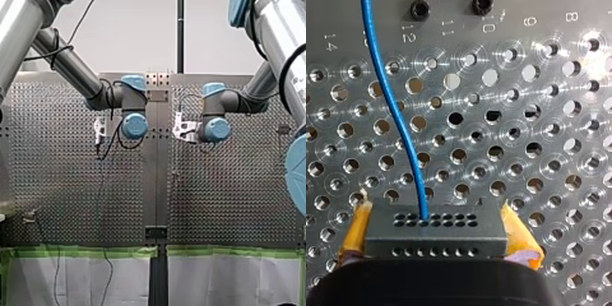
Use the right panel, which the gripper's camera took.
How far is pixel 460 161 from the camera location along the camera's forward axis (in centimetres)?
21.2

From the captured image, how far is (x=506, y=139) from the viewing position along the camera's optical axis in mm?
208

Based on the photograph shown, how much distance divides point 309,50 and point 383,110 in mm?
48

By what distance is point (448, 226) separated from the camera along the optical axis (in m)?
0.116

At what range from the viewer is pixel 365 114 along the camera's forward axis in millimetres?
203

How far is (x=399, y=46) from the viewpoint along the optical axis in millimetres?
196

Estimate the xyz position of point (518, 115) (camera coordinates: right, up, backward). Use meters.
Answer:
(0.031, 0.020, -0.205)

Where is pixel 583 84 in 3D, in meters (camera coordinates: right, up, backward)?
(0.063, 0.035, -0.202)

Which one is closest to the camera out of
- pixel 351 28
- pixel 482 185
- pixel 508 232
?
pixel 508 232

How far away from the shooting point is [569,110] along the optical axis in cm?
20.5

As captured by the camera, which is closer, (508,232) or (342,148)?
(508,232)

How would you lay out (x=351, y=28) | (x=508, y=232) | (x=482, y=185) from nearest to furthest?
1. (x=508, y=232)
2. (x=351, y=28)
3. (x=482, y=185)

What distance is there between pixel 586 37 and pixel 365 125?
121 millimetres

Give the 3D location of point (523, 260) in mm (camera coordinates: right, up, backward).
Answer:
(19, -32, -115)

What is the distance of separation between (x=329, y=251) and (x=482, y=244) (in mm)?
143

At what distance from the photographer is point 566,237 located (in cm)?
22.2

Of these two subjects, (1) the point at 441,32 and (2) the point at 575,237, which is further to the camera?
(2) the point at 575,237

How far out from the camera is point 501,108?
0.670 ft

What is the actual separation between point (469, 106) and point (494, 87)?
0.016m

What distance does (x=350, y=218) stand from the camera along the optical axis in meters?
0.217

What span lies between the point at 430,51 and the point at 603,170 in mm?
112

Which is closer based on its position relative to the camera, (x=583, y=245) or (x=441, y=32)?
(x=441, y=32)

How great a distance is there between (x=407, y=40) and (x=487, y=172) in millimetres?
82
